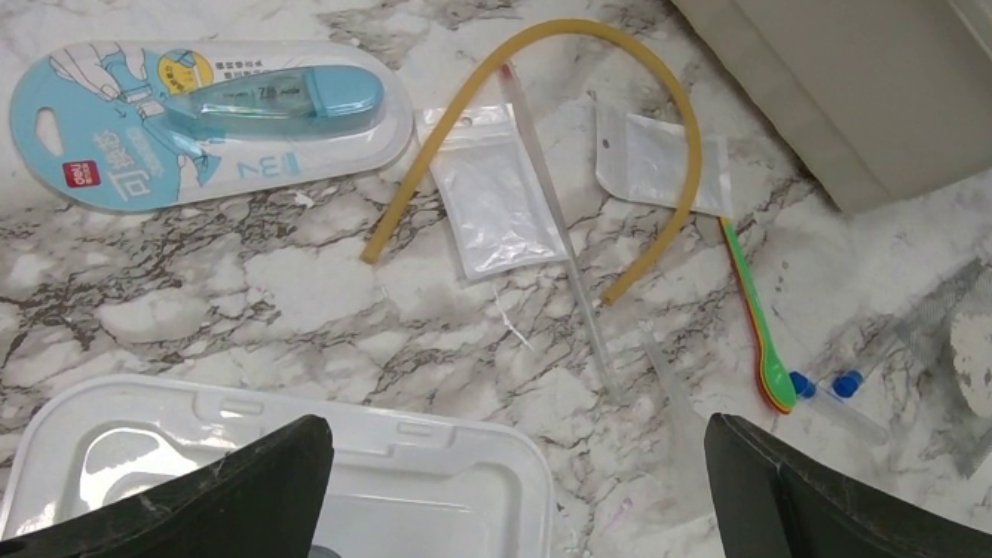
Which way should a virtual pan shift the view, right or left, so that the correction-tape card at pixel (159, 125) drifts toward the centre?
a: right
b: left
b: left
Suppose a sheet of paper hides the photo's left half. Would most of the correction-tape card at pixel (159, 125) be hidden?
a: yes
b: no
a: yes
